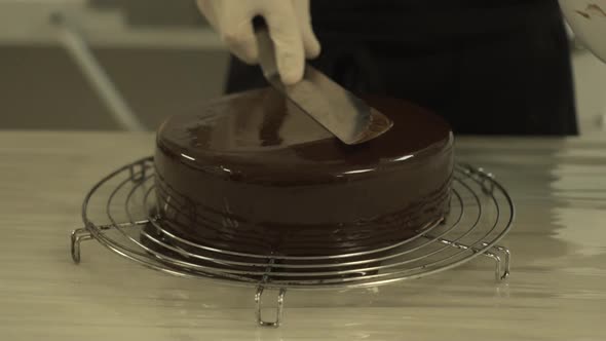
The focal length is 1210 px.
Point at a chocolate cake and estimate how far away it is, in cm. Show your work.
Location: (299, 179)
Endpoints: (157, 175), (451, 179)
Size in pixels = sqrt((451 - 157)^2 + (179 - 175)^2) = 294 px
True size: about 21.5 cm
Depth = focal length * true size / size in pixels = 1210 * 21.5 / 294 = 88.5 cm
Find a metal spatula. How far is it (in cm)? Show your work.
Location: (323, 98)
Endpoints: (255, 32), (375, 137)
Size in pixels = sqrt((375 - 255)^2 + (137 - 32)^2) = 159 px
True size: about 12.1 cm
Depth = focal length * true size / size in pixels = 1210 * 12.1 / 159 = 92.1 cm
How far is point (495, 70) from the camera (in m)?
1.187
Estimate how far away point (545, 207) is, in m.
1.005
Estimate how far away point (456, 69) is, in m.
1.179
